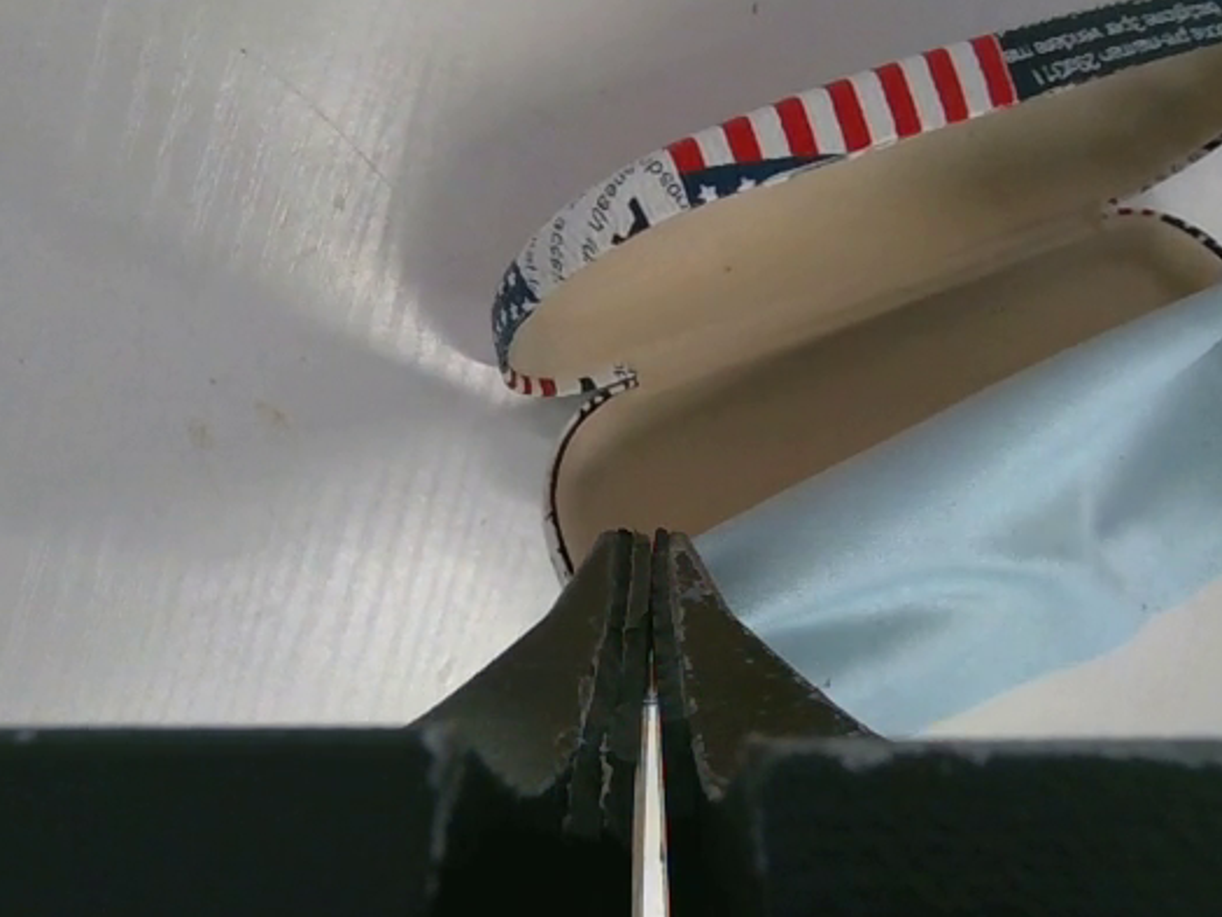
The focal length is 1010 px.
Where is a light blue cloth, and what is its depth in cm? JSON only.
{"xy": [973, 556], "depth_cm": 16.5}
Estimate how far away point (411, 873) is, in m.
0.03
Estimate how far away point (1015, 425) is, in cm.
16.6
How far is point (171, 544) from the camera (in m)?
0.15
